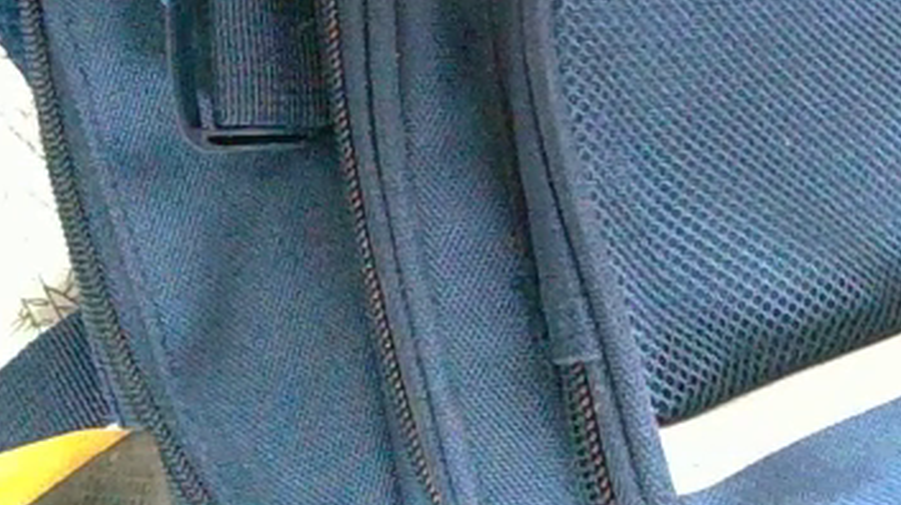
Prompt: Moving the dark strap at pixel (47, 391) the greatest distance sideways to touch a side border, which border, left or right, would it touch? Return JSON.
Response: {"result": "right"}

Prompt: If the camera rolled a half turn around its lens axis, which side of the image would the dark strap at pixel (47, 391) be on, left or right? Return JSON.
Response: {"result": "right"}

Prompt: If objects in the photo were listed from top to bottom, which of the dark strap at pixel (47, 391) or the zip at pixel (98, 309) would come earlier? Return JSON.
Response: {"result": "the zip"}

Prompt: If y counts upward from the bottom of the image, does min(y of the zip at pixel (98, 309), y of the dark strap at pixel (47, 391)) equal the y of the zip at pixel (98, 309)? Return JSON.
Response: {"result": "no"}

